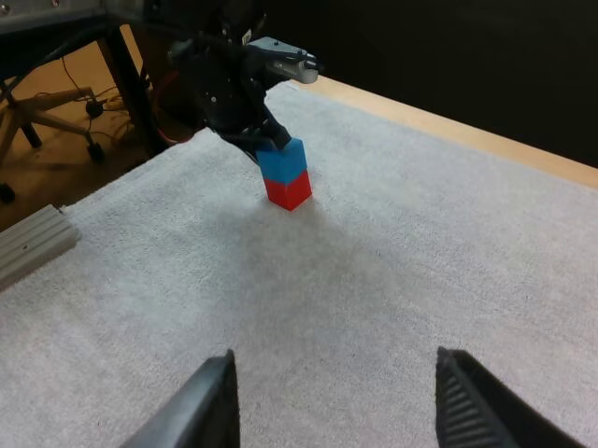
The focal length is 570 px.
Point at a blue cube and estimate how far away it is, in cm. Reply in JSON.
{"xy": [282, 161], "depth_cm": 62.9}
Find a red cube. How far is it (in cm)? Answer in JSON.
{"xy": [288, 189], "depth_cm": 65.7}
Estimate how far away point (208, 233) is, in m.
0.666
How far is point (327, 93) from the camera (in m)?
0.880
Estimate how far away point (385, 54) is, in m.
1.054
